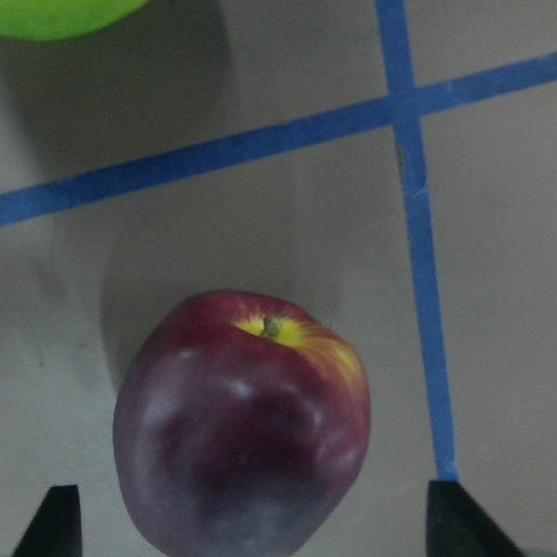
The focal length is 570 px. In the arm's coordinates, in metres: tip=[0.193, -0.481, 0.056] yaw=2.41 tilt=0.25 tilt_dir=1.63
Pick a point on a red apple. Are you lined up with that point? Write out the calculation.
Red apple: at (242, 423)
Where the gripper would land: (249, 495)
Offset right in the picture ≈ -0.004 m
Offset up in the picture ≈ 0.026 m
Picture right, in the arm's axes = (cos(yaw), sin(yaw)) = (cos(2.41), sin(2.41)) = (-0.744, 0.668)
Picture up, in the arm's axes = (-sin(yaw), cos(yaw)) = (-0.668, -0.744)
Move = offset right × picture right + offset up × picture up = -0.004 × (-0.744, 0.668) + 0.026 × (-0.668, -0.744) = (-0.014, -0.022) m
Target = tip + move = (0.193, -0.481) + (-0.014, -0.022) = (0.179, -0.503) m
Distance to move = √((-0.014)² + (-0.022)²) = 0.026 m
Lined up (within 0.02 m)? 0.026 ≥ 0.02, so no
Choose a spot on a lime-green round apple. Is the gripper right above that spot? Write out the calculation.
Lime-green round apple: at (19, 16)
Where the gripper would land: (249, 495)
Offset right in the picture ≈ -0.049 m
Offset up in the picture ≈ 0.125 m
Picture right, in the arm's axes = (cos(yaw), sin(yaw)) = (cos(2.41), sin(2.41)) = (-0.744, 0.668)
Picture up, in the arm's axes = (-sin(yaw), cos(yaw)) = (-0.668, -0.744)
Move = offset right × picture right + offset up × picture up = -0.049 × (-0.744, 0.668) + 0.125 × (-0.668, -0.744) = (-0.047, -0.126) m
Target = tip + move = (0.193, -0.481) + (-0.047, -0.126) = (0.146, -0.607) m
Distance to move = √((-0.047)² + (-0.126)²) = 0.134 m
Lined up (within 0.02 m)? 0.134 ≥ 0.02, so no
